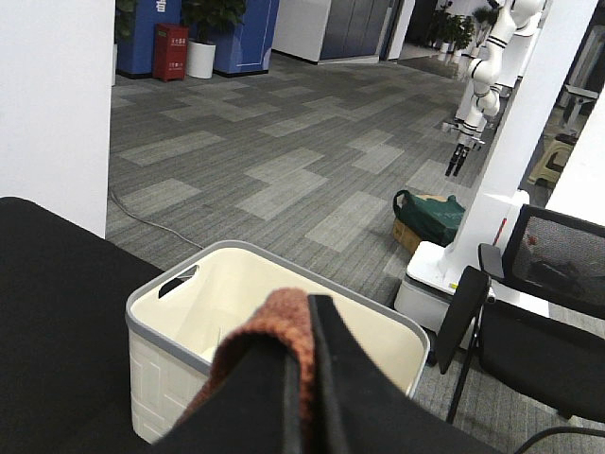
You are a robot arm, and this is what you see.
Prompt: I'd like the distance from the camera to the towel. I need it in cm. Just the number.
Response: 9

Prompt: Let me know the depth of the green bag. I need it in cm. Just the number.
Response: 272

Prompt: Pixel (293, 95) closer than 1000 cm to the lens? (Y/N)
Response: Y.

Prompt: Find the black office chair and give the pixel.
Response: (529, 323)

